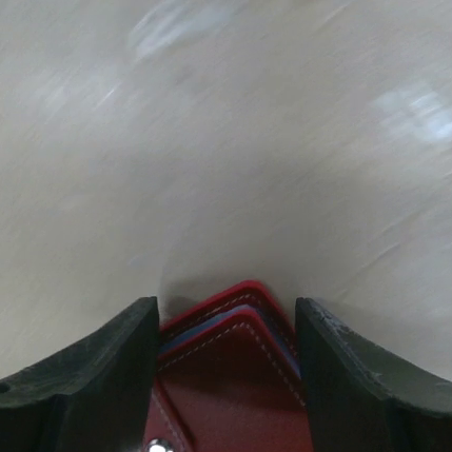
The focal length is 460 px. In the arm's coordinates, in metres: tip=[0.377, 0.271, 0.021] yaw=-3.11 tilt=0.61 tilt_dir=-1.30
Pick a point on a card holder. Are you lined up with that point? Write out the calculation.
Card holder: pixel (230, 395)
Going straight down, the gripper lands at: (226, 312)
Offset right in the image ≈ 0.003 m
Offset up in the image ≈ -0.024 m
Image right, in the arm's axes = (cos(yaw), sin(yaw)) = (cos(-3.11), sin(-3.11)) = (-1.000, -0.032)
Image up, in the arm's axes = (-sin(yaw), cos(yaw)) = (0.032, -1.000)
Move = offset right · image right + offset up · image up = 0.003 · (-1.000, -0.032) + (-0.024) · (0.032, -1.000) = (-0.004, 0.024) m
New position = tip + move = (0.377, 0.271) + (-0.004, 0.024) = (0.373, 0.295) m
Distance to move = √((-0.004)² + 0.024²) = 0.024 m
Lined up (within 0.02 m)? 0.024 ≥ 0.02, so no
